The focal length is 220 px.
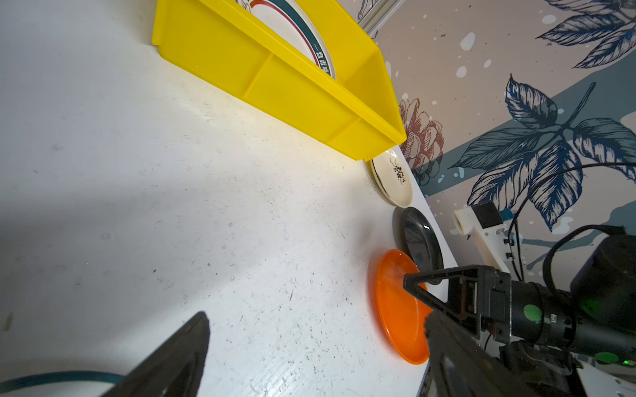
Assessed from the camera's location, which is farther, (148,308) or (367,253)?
(367,253)

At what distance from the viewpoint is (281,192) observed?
0.286 m

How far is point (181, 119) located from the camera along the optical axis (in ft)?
0.762

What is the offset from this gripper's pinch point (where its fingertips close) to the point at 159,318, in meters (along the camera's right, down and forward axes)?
(-0.115, 0.035, 0.070)

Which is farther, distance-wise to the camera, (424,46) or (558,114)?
(424,46)

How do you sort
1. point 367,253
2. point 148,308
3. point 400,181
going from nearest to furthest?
point 148,308
point 367,253
point 400,181

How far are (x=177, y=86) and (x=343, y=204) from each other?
26.1 centimetres

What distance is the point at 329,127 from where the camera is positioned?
0.347m

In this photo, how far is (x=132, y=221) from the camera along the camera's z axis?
0.175 metres

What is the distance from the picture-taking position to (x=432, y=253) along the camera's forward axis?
48.6 cm

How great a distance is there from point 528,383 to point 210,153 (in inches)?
19.18

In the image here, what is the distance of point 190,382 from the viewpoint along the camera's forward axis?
0.267 feet

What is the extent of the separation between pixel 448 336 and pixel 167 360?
0.093 meters

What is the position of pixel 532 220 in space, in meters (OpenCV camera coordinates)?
(0.505, 0.058, 0.521)

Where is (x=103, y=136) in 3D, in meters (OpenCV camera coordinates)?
(-0.174, -0.044, 0.183)

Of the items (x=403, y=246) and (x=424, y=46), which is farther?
(x=424, y=46)

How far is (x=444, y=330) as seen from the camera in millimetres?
81

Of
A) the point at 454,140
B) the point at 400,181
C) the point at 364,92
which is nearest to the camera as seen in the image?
the point at 364,92

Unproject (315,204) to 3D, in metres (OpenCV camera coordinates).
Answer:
(-0.002, 0.014, 0.318)

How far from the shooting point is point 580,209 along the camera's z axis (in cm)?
46.8

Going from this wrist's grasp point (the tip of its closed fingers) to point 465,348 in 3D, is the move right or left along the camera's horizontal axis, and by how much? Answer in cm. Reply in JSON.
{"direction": "right", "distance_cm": 4.8}

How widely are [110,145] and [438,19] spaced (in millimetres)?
720

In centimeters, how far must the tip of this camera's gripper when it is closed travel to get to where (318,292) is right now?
18.1

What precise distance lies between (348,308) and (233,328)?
0.150 meters

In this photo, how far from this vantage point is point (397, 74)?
65.5 cm

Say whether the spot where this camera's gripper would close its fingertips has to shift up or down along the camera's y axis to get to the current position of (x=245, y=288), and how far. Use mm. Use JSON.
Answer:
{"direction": "down", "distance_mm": 33}

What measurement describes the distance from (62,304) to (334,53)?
0.519 meters
